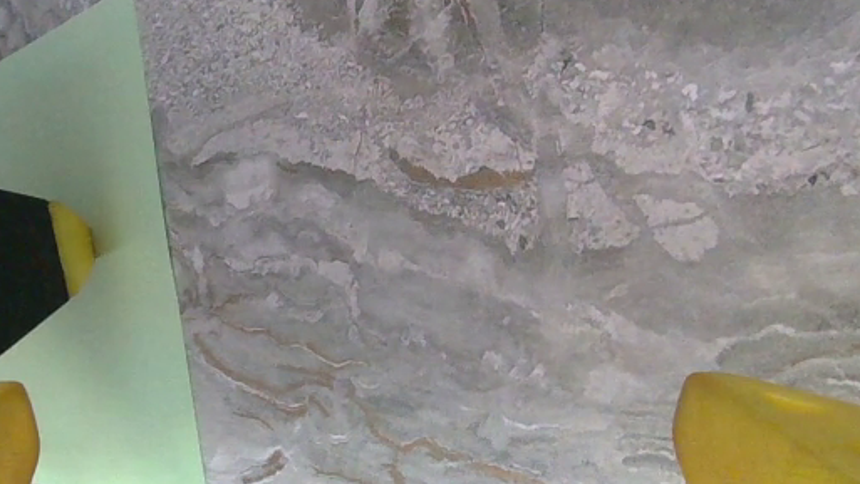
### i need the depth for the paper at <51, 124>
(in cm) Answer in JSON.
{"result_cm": 28.0}

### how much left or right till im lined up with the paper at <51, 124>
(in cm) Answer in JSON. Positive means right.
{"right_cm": -12.8}

